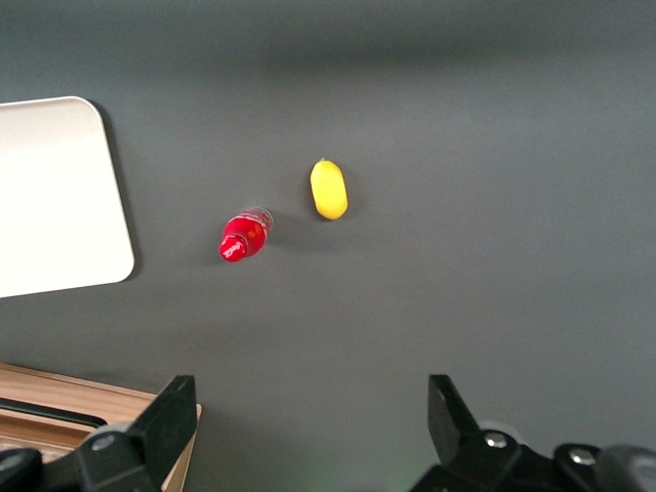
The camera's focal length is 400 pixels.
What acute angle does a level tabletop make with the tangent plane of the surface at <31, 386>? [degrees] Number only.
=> 89
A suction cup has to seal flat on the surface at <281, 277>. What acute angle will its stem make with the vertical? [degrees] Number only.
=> 0
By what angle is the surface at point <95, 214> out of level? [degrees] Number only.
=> 0
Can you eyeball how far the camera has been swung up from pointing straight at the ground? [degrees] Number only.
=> 12
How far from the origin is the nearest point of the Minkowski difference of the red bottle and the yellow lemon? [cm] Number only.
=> 6.4
